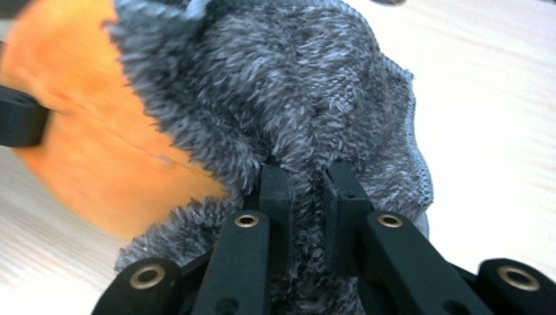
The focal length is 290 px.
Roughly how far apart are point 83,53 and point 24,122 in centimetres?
3.2

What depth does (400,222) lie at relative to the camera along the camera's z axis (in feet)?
0.23

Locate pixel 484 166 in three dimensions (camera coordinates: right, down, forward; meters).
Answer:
(0.147, 0.006, 0.201)

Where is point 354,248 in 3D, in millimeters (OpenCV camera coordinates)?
(21, 25, 79)

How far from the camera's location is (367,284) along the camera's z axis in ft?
0.23

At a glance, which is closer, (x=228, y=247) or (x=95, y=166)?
(x=228, y=247)

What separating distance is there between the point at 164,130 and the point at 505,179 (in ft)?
0.73

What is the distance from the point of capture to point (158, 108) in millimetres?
85

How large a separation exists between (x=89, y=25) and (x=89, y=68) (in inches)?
0.52

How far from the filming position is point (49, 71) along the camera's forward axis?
11.0cm

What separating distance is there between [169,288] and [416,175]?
0.352ft

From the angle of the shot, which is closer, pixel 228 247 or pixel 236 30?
pixel 228 247

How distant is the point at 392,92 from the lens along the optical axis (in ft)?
0.53

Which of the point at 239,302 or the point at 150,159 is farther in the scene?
the point at 150,159

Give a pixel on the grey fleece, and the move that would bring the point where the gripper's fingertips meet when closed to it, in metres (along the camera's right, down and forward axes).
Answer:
[295,99], offset (-0.003, -0.026, -0.018)

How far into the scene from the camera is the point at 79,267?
151mm

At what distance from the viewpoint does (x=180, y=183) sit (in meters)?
0.09

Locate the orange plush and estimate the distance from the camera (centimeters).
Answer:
[79, 138], 11.1 centimeters

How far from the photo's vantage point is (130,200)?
98 millimetres
